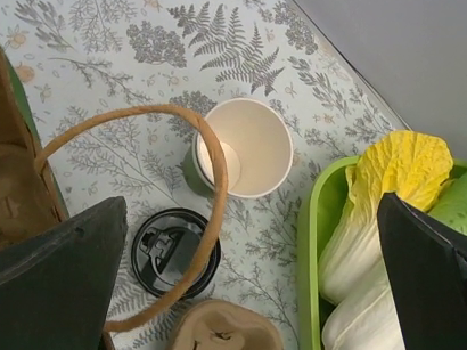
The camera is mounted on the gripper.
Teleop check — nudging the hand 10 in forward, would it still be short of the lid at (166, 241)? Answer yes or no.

No.

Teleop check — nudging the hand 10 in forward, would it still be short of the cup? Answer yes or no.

No.

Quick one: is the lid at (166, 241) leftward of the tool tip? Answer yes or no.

Yes.

